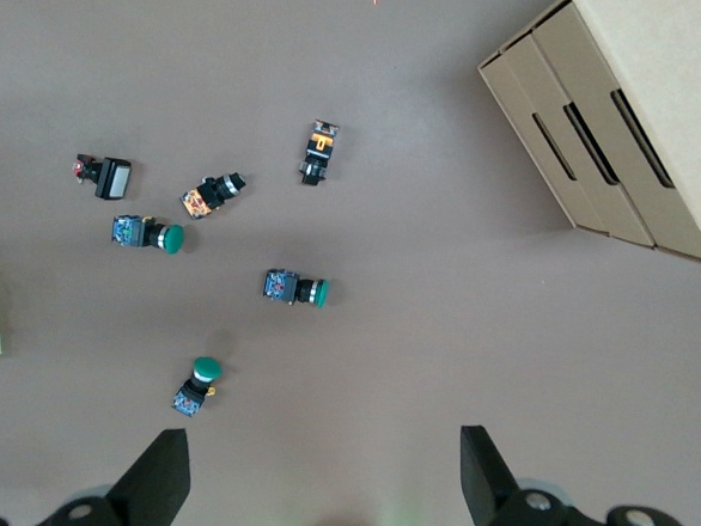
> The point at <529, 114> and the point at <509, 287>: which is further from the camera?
The point at <509, 287>.
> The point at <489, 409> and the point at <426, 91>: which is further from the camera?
The point at <489, 409>.
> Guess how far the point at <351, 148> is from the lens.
Roughly 582 mm.
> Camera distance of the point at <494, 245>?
Roughly 607 mm.
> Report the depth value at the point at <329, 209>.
Roughly 598 mm.
